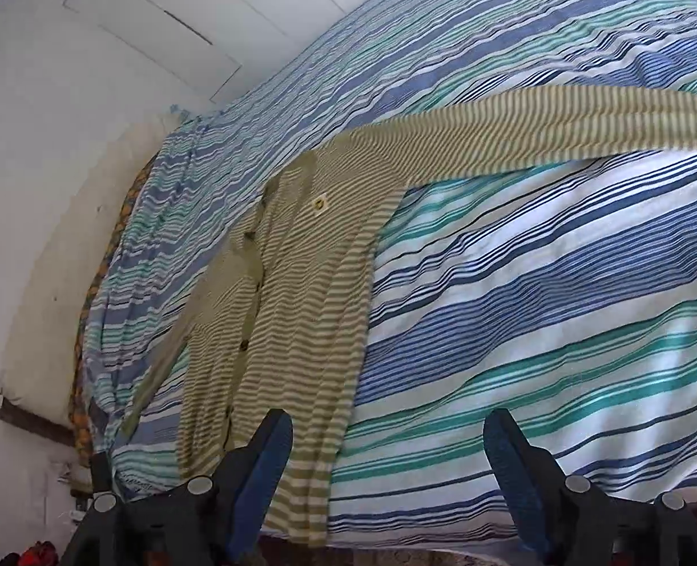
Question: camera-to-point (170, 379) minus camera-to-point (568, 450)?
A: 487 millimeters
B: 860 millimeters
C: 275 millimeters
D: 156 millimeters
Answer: A

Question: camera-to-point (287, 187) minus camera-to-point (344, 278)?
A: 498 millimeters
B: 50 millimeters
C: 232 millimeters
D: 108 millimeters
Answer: C

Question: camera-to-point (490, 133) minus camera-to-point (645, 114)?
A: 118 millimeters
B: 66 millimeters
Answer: A

